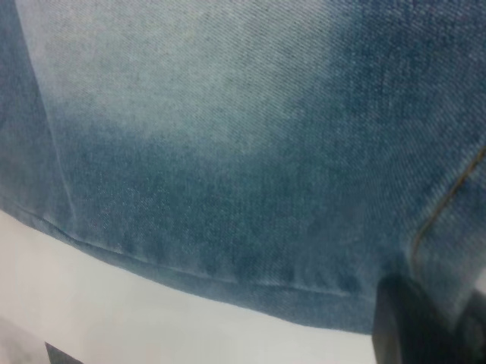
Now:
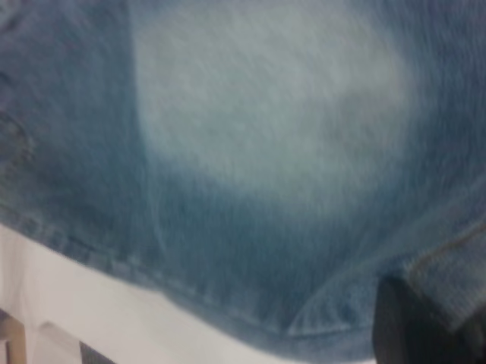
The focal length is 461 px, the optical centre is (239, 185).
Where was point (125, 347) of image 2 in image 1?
[49, 324]
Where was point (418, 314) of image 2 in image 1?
on the gripper
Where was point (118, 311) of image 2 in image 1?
[36, 286]
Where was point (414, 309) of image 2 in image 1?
on the gripper
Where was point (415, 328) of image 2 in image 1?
on the gripper
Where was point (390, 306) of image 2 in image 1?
on the gripper
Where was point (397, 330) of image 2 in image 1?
on the gripper
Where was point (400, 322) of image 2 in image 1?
on the gripper
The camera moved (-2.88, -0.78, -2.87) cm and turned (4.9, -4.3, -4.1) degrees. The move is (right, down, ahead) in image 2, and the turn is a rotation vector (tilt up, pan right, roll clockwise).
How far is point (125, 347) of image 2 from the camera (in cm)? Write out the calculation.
Match in image 1: (49, 324)
Lens distortion: small
Without the rotation = (49, 324) rotated by (-4.9, 4.3, 4.1) degrees = (73, 351)
Shift in x = 73 − 125 = -52 px
Pixels from centre = 73 − 239 = -166 px
Depth = (focal length × move right − pixels from centre × move ahead) ÷ shift = (461 × (-2.88) − (-166) × (-2.87)) ÷ (-52) = (-1327.68 − 476.42) ÷ (-52) = -1804.1 ÷ (-52) = 34.7 cm
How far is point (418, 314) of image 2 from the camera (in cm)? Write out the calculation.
Match in image 1: it moves with the camera, so can't triangulate
Estimated depth ≈ 10.3 cm
